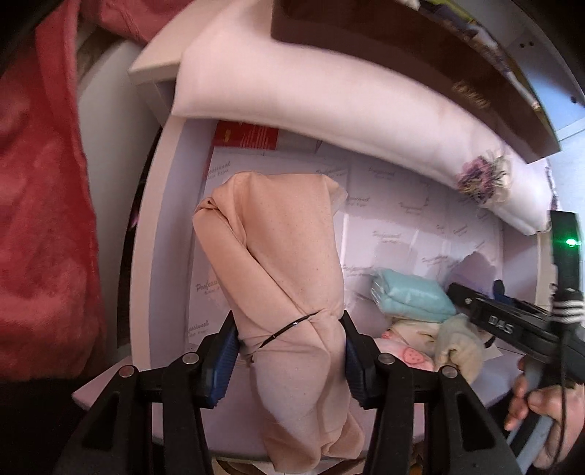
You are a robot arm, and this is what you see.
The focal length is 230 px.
1. Work out how far the point at (227, 358) is from the camera's viewpoint. Use a full sentence.
The point at (227, 358) appears at a camera distance of 85mm.
2. From the viewpoint of this shot, is the point at (216, 307) under 300mm away? (Y/N)
Y
3. depth from camera for the folded pale turquoise cloth
Use a full sentence.
The estimated depth of the folded pale turquoise cloth from the camera is 186mm.
